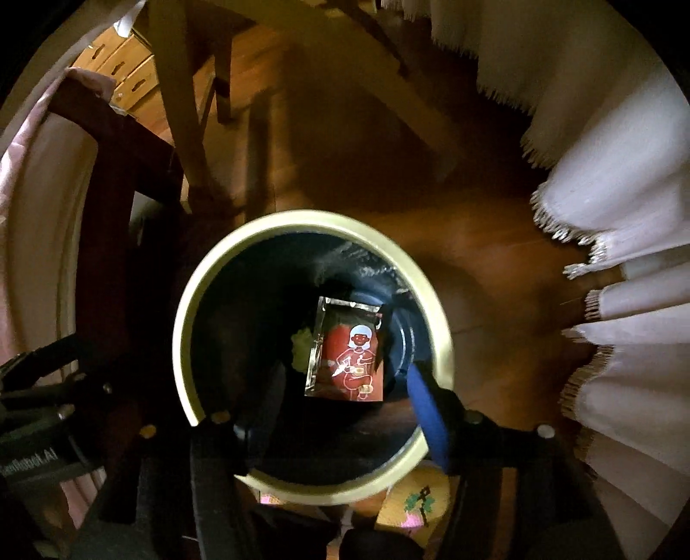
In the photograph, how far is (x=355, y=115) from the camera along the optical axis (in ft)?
1.533

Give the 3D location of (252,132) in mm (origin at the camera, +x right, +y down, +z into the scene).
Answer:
(-232, -402, 528)

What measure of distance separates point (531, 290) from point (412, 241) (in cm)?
22.2

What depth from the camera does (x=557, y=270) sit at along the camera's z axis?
1.147ft

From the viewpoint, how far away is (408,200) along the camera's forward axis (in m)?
0.425

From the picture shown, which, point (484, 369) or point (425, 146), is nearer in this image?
point (484, 369)

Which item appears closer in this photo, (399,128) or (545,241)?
(545,241)

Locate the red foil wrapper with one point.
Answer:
[352,351]

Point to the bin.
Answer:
(203, 276)

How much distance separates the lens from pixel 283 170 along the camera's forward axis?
0.491 m

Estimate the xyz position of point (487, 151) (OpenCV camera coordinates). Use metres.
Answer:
(0.265, -0.271, 0.390)

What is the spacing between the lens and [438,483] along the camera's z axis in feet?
1.048

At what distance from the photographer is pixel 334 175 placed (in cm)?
46.2

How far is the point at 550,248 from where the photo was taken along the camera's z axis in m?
0.354

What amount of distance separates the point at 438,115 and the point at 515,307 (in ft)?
1.305

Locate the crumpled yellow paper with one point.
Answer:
(302, 345)

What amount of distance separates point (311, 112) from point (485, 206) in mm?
429

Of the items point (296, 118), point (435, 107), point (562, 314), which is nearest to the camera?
point (562, 314)

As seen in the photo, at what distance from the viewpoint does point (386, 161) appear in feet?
1.446

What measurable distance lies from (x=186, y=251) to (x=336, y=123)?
44.4cm
